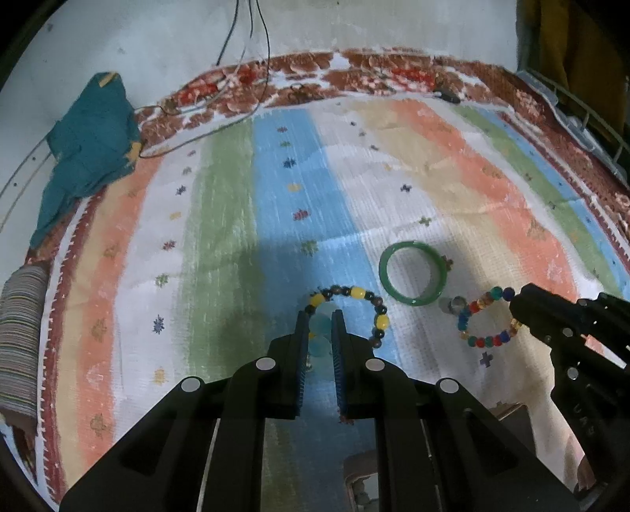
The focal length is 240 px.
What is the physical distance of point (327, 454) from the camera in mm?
154

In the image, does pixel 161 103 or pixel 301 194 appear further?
pixel 161 103

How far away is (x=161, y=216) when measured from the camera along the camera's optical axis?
1.045 ft

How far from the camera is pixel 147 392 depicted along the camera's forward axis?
7.07 inches

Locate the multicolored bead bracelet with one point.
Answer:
[486, 319]

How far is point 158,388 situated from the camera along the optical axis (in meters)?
0.184

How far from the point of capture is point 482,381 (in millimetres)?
171

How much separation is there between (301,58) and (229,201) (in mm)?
623

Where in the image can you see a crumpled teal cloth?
[91,134]

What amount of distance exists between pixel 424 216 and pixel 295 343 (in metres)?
0.247

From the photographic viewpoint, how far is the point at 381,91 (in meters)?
0.517

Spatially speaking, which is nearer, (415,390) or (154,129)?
(415,390)

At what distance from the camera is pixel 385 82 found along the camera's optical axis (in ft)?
1.768

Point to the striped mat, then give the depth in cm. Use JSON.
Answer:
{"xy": [394, 197], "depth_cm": 29.8}

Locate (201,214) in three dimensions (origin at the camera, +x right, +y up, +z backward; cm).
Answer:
(-16.8, 6.5, -31.3)

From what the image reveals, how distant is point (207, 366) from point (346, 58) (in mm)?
843

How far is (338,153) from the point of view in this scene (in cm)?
36.1

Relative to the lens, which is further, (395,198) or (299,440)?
(395,198)

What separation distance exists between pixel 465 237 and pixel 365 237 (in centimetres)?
12.7

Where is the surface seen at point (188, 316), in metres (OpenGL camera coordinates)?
(-0.141, -0.061, -0.228)
